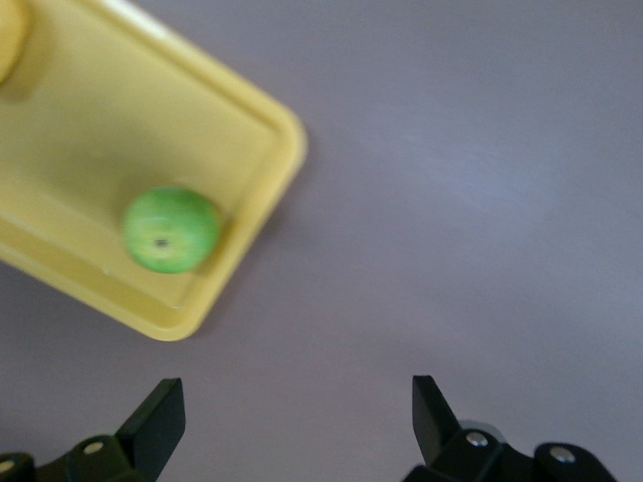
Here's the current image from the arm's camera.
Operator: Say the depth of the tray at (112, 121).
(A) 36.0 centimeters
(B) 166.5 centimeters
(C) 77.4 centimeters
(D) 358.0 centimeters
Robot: A
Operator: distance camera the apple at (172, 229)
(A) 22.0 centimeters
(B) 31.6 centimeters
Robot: B
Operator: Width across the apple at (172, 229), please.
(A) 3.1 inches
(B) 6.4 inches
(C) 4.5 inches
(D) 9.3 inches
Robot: A
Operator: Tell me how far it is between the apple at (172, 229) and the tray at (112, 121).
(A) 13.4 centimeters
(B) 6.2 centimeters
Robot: A
